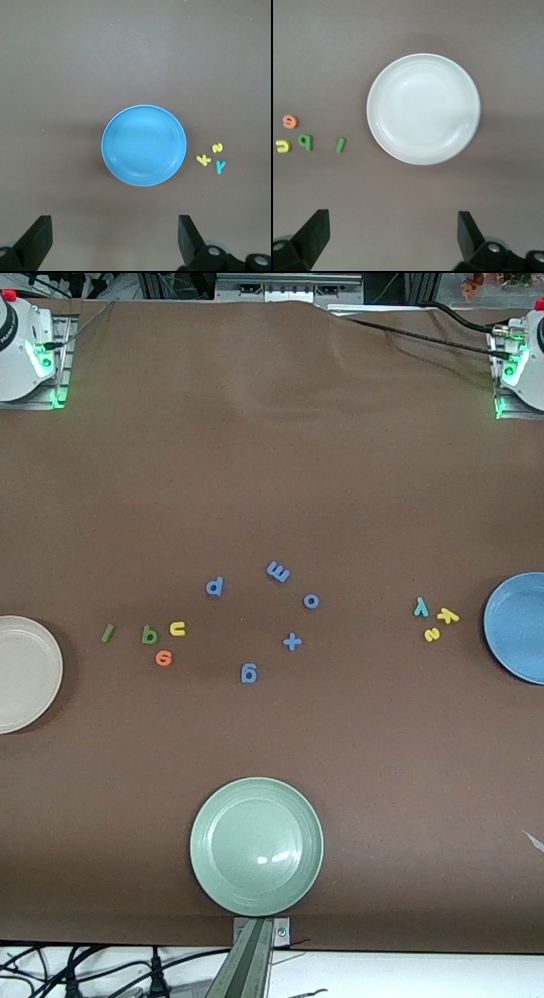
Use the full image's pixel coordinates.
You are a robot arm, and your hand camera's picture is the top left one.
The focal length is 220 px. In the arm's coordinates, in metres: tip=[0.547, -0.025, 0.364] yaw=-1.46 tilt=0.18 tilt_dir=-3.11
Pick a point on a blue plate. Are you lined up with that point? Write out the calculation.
Blue plate: at (144, 145)
Spot straight below the gripper: (126, 122)
Error right in the image ≈ 0.041 m
Error up in the image ≈ -0.056 m
Image right, in the arm's axes = (cos(yaw), sin(yaw)) = (cos(-1.46), sin(-1.46)) = (0.111, -0.994)
Image up, in the arm's axes = (-sin(yaw), cos(yaw)) = (0.994, 0.111)
Move = error right × image right + error up × image up = 0.041 × (0.111, -0.994) + (-0.056) × (0.994, 0.111) = (-0.051, -0.047) m
New position = tip + move = (0.547, -0.025) + (-0.051, -0.047) = (0.496, -0.072) m
Length of the move = √((-0.051)² + (-0.047)²) = 0.069 m
Lined up (within 0.02 m)? 0.069 ≥ 0.02, so no
